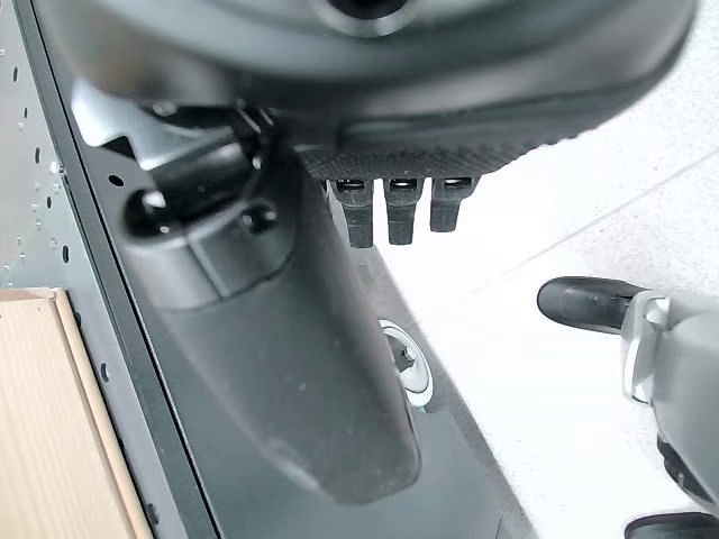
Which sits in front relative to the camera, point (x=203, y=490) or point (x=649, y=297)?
point (x=203, y=490)
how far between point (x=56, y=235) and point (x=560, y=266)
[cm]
52.9
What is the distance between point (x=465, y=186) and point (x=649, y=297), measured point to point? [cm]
27.5
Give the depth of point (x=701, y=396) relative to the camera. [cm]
19.6
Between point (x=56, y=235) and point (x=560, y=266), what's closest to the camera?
point (x=56, y=235)
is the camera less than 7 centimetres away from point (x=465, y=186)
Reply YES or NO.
NO
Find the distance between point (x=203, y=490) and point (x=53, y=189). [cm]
24.5
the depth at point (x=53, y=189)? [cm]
25.5
